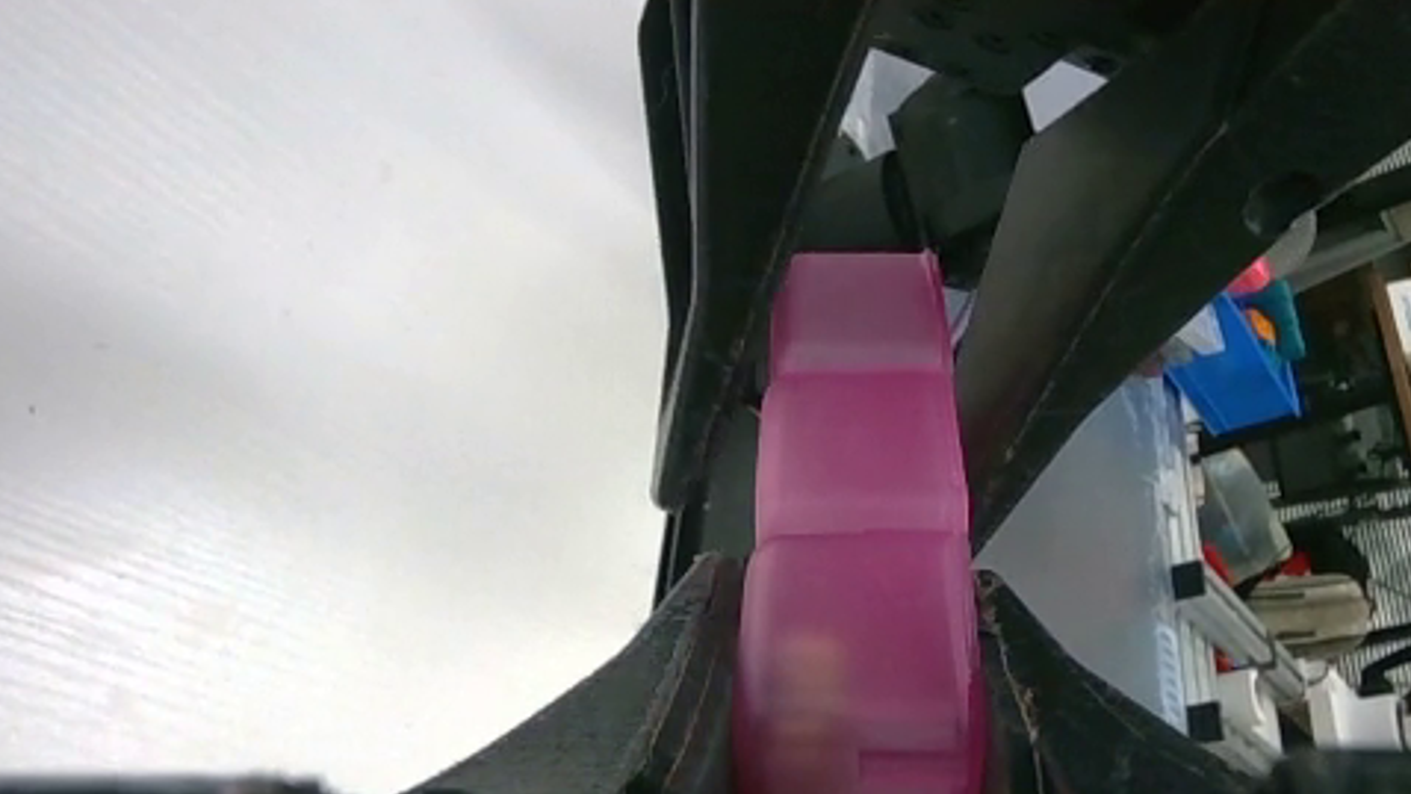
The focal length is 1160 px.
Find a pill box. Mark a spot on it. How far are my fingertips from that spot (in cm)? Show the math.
Where the fingertips would meet: pixel (850, 582), depth ≈ 14.9 cm
Pill box: pixel (860, 671), depth ≈ 10.7 cm
Ahead = object depth − fingertip depth = 10.7 − 14.9 = -4.2 cm
Right of the fingertips ≈ 0.2 cm
Down from the fingertips ≈ 0.3 cm
Distance = √(ahead² + right² + down²) = √((-4.2)² + 0.2² + 0.3²) = 4.2 cm
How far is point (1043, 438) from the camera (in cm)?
15.7
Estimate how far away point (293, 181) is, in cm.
33.6
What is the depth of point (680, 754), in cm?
8.5
